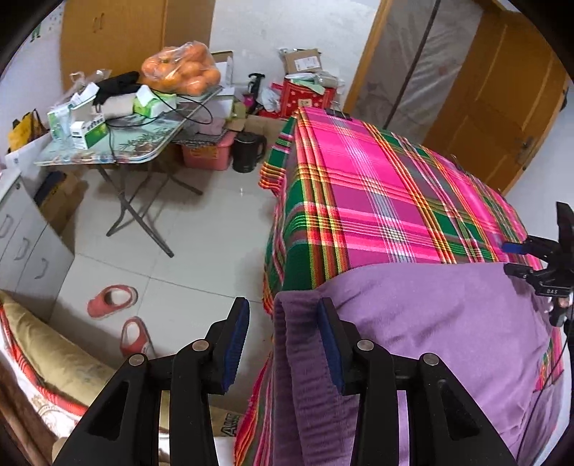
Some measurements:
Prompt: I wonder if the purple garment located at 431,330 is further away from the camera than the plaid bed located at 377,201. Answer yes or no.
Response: No

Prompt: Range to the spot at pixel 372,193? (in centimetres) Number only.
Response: 22

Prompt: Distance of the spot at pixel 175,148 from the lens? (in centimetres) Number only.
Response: 107

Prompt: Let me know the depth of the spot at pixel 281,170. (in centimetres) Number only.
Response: 43

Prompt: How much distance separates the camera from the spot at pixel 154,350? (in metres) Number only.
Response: 0.64

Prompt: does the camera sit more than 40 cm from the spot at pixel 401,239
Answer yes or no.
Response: No

